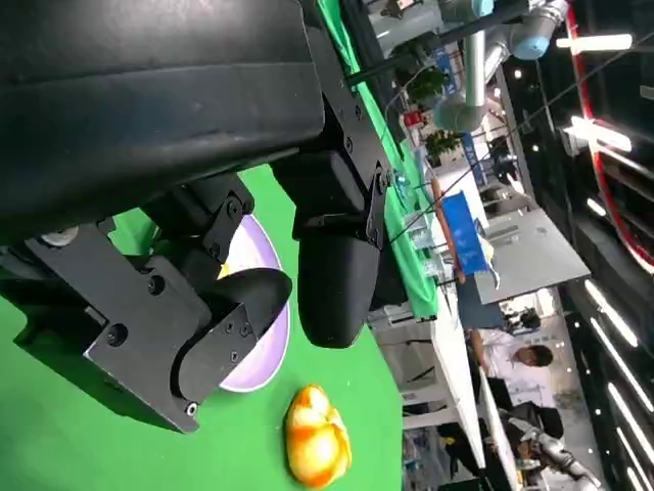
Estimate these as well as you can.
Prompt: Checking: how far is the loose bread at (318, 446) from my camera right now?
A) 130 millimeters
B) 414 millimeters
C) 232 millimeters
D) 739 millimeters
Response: B

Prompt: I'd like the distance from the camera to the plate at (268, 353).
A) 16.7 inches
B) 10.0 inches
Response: A

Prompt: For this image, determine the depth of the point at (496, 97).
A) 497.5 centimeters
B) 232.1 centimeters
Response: A

